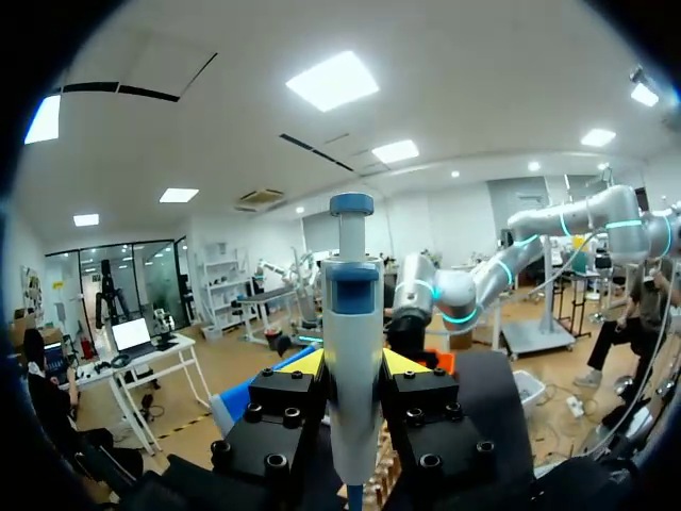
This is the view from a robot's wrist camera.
What's the distance from my viewpoint to the pipette at pixel [352, 319]?
(A) 0.08 m
(B) 0.13 m
Answer: (A)
How much depth separates point [366, 282] from point [458, 187]?
(A) 10.27 m
(B) 3.11 m
(C) 6.90 m
(D) 4.64 m
Answer: (D)
Does the gap between the lens and point [241, 357] exceed 1.2 m?
(A) No
(B) Yes
Answer: (B)
From where this photo was taken, how far away is point [187, 383]?
(A) 1.93 m
(B) 1.14 m
Answer: (A)
How far from the camera would you say point [408, 241] is?
(A) 5.26 m
(B) 10.28 m
(C) 20.10 m
Answer: (A)
